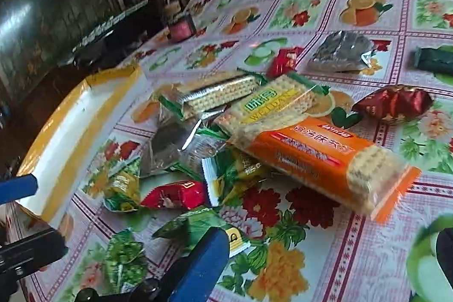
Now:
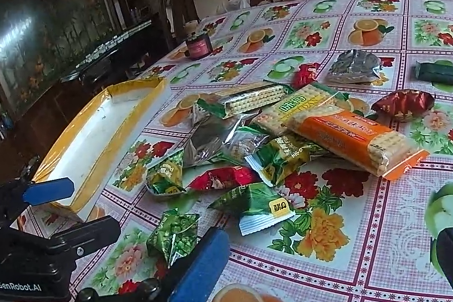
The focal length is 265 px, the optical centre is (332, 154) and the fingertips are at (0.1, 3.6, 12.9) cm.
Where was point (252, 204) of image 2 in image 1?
[192, 240]
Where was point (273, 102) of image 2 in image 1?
[243, 96]
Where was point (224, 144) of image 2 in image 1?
[180, 151]
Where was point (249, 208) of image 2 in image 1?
[190, 245]
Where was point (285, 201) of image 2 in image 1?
[236, 231]
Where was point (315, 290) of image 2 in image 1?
out of view
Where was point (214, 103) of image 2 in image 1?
[173, 102]
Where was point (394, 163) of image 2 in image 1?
[376, 197]
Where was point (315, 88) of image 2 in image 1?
[291, 79]
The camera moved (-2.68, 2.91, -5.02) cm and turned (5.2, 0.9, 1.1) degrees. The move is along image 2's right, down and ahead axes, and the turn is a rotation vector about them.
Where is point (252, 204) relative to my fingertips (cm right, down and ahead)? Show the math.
In image 1: (192, 240)
Lens distortion: too large to triangulate
Estimated depth ≈ 17.9 cm
Right of the camera ≈ -5.7 cm
Down from the camera ≈ 3.5 cm
From the fingertips = (right, down, depth) - fingertips = (-5.7, 3.5, 17.9) - (0.1, 3.6, 12.9) = (-5.8, -0.1, 5.0) cm
If I closed now, would that point be between the fingertips? no
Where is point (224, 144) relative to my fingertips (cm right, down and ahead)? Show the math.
In image 1: (180, 151)
Lens distortion: too large to triangulate
Estimated depth ≈ 25.2 cm
Right of the camera ≈ -10.9 cm
Down from the camera ≈ -1.0 cm
From the fingertips = (right, down, depth) - fingertips = (-10.9, -1.0, 25.2) - (0.1, 3.6, 12.9) = (-11.0, -4.6, 12.3) cm
If I closed now, would that point be between the fingertips? no
